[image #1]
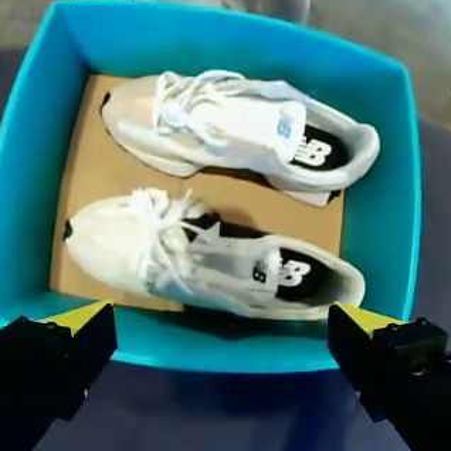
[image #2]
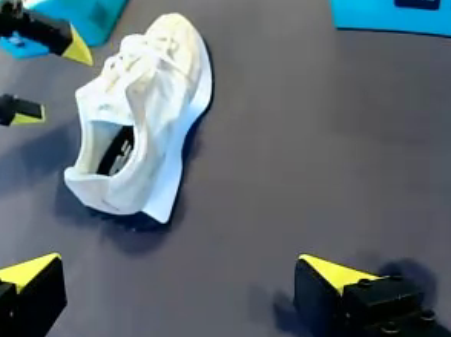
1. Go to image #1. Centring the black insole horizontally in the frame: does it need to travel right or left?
Left.
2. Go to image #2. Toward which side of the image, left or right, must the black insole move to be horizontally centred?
Right.
